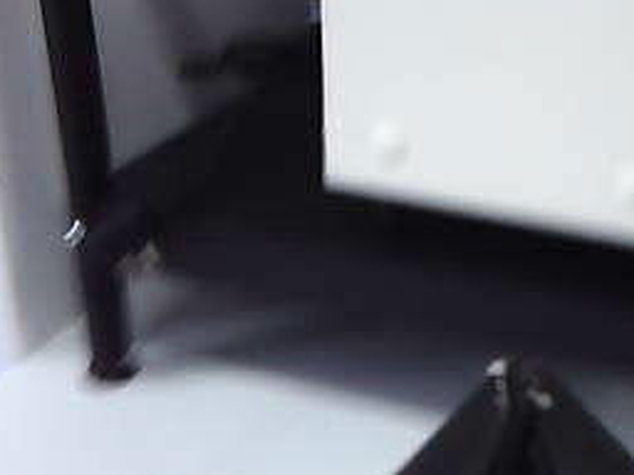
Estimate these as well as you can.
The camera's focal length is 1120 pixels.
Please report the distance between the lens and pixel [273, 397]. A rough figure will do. about 658 mm
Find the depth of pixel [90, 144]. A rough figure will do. about 604 mm
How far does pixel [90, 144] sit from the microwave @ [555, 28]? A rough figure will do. about 255 mm
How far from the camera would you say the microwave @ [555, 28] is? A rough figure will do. about 475 mm
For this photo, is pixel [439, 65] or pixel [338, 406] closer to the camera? pixel [439, 65]
